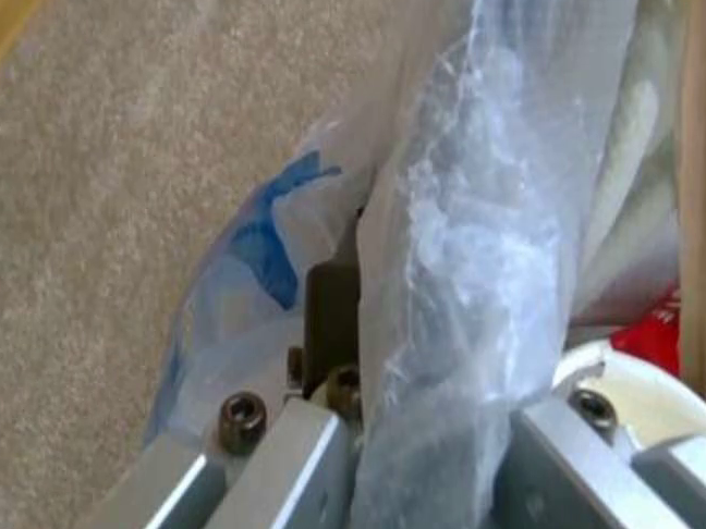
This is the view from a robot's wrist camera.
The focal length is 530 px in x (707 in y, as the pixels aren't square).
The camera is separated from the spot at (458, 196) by 4 inches.
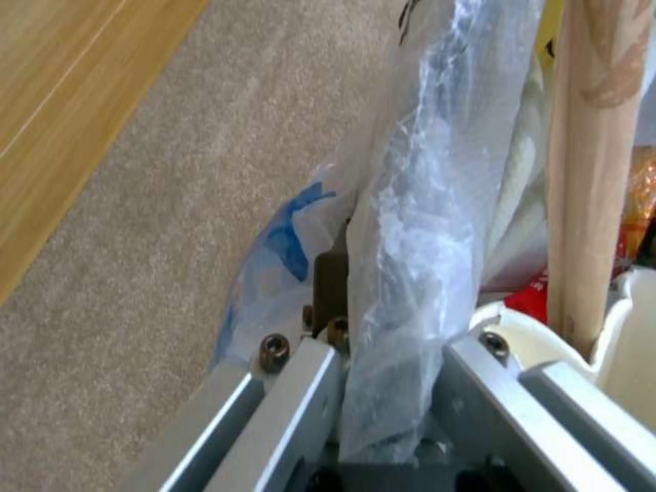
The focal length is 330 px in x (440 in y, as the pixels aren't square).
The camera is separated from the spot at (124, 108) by 16 inches.
